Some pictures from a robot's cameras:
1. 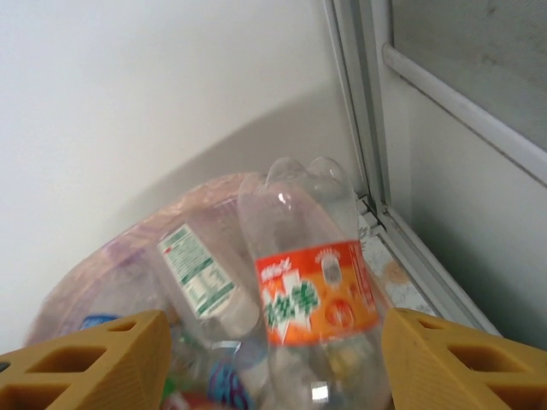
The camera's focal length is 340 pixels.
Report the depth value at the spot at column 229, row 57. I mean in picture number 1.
13.5 inches

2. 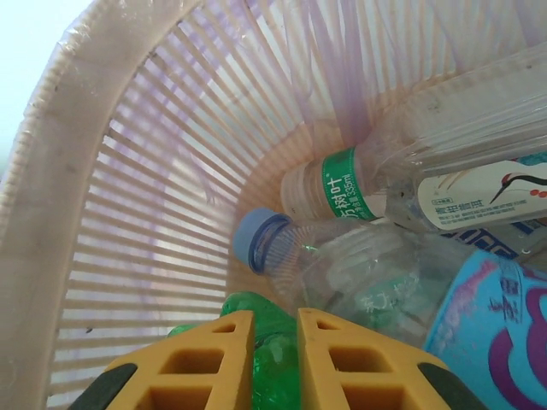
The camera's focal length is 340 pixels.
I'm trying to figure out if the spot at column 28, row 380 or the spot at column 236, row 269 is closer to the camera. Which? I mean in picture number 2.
the spot at column 28, row 380

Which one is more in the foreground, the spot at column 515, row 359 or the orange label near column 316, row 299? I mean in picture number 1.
the spot at column 515, row 359

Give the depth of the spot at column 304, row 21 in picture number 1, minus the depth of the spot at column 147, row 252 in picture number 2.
8.7 inches

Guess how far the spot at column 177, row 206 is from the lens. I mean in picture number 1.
10.9 inches

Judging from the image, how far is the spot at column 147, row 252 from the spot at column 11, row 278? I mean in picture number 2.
1.8 inches

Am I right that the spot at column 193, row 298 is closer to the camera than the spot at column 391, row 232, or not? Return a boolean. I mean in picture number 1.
true

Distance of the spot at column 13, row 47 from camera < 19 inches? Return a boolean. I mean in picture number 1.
true

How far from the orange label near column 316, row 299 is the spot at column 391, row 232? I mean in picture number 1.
16.2 inches

